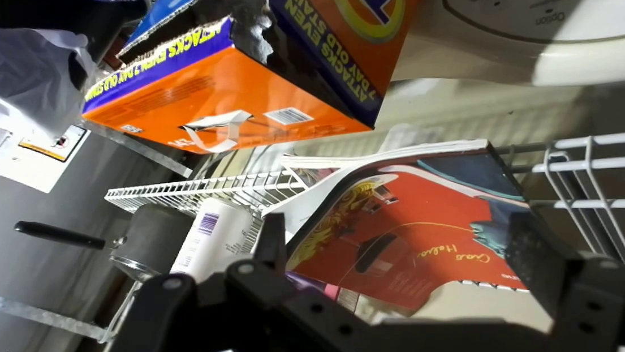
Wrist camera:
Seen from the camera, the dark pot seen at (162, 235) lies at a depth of 73 cm.
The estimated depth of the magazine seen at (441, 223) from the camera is 35 cm.
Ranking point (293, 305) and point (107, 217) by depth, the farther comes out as point (107, 217).
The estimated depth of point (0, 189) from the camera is 110 cm.
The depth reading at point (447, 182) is 30 cm.
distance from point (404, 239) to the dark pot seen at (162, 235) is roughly 49 cm
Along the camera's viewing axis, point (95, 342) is 125 cm out.
